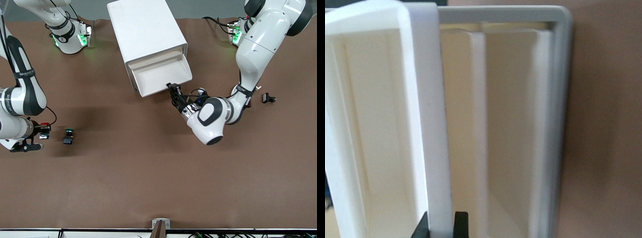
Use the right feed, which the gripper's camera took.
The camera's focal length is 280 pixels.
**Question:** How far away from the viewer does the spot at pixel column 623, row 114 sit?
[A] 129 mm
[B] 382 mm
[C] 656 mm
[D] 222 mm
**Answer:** [D] 222 mm

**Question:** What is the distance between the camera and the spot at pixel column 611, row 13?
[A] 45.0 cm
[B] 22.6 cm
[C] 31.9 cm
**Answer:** [B] 22.6 cm

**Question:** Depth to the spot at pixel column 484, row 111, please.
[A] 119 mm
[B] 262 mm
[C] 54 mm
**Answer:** [B] 262 mm

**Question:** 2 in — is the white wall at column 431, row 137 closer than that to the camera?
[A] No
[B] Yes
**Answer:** [A] No

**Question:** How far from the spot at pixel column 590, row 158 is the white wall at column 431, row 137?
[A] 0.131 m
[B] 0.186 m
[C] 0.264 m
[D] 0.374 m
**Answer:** [B] 0.186 m

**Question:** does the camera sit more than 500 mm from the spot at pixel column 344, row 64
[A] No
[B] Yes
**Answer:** [A] No

